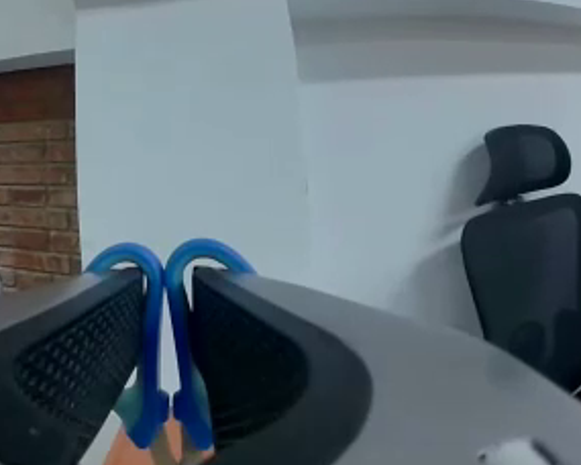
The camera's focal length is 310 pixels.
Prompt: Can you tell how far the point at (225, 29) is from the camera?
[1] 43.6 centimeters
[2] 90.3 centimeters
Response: 1

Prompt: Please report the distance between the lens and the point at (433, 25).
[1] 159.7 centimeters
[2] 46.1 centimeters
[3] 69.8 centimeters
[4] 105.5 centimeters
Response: 3

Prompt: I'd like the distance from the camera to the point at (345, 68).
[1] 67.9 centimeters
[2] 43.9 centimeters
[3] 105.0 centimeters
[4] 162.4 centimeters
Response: 1

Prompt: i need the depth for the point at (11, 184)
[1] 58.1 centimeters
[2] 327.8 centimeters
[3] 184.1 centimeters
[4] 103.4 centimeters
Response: 1

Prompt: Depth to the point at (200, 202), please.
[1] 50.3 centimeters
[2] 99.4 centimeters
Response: 1

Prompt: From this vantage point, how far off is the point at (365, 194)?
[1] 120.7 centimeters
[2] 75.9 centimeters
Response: 2

